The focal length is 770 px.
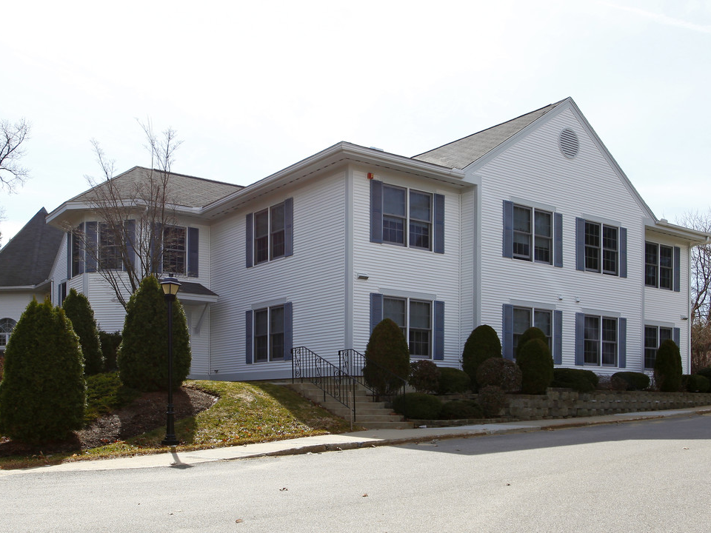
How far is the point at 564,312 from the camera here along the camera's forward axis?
23921 millimetres

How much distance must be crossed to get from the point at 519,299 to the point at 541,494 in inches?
581

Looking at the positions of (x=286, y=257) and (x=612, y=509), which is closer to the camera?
(x=612, y=509)

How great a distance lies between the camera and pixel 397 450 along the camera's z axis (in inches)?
525

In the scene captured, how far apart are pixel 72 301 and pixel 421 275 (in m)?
9.40

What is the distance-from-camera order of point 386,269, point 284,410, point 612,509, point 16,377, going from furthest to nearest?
point 386,269 > point 284,410 > point 16,377 > point 612,509

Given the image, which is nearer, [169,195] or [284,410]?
[284,410]

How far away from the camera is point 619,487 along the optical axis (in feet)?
28.2

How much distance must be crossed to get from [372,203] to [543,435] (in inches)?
297

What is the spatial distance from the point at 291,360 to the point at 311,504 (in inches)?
512

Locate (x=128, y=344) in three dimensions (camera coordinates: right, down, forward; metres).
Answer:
(-5.08, 1.75, 17.02)

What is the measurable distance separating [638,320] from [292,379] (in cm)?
1305

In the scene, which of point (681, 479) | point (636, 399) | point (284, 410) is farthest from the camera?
point (636, 399)

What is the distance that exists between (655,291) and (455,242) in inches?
401

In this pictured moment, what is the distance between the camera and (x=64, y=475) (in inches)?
439

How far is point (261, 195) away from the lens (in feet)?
74.5

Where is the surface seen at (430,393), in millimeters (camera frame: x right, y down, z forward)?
(1814, 3068, 18567)

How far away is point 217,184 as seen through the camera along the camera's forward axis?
2950 cm

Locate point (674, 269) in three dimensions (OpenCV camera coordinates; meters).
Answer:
(12.03, 0.10, 29.25)

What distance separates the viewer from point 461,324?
71.2 ft

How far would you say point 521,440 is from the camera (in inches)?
569

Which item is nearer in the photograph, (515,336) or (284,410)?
(284,410)

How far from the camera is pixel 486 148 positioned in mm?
22887
